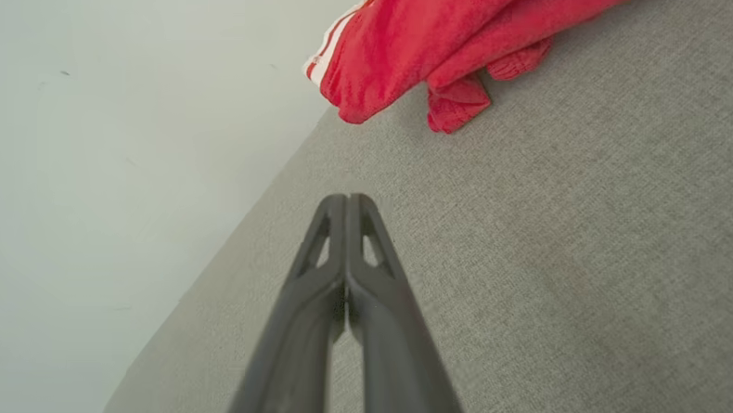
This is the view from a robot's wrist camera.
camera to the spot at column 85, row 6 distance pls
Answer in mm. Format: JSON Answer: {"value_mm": 480}
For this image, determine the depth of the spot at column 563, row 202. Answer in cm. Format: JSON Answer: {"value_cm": 18.4}
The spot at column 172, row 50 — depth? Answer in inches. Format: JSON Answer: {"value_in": 20.7}
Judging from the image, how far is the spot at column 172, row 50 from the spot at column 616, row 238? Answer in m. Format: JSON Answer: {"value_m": 0.524}
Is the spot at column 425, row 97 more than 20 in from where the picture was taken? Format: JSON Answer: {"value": false}
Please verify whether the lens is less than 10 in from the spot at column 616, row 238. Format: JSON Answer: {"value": true}
